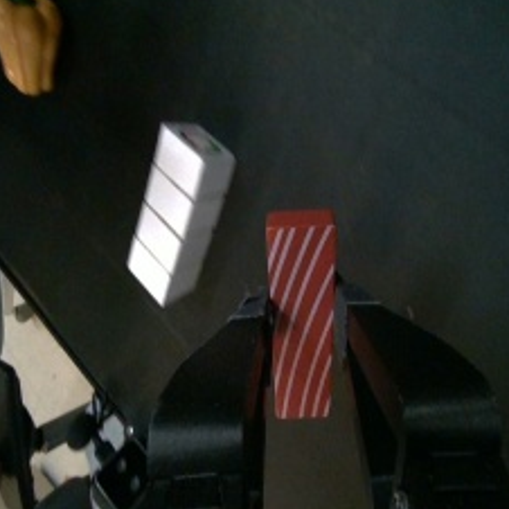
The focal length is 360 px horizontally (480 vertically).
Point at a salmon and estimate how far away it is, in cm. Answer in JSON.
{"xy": [300, 309], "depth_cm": 12.6}
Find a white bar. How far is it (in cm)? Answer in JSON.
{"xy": [181, 208], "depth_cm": 24.7}
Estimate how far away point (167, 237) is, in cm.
25.7
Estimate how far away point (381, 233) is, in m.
0.21
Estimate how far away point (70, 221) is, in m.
0.37
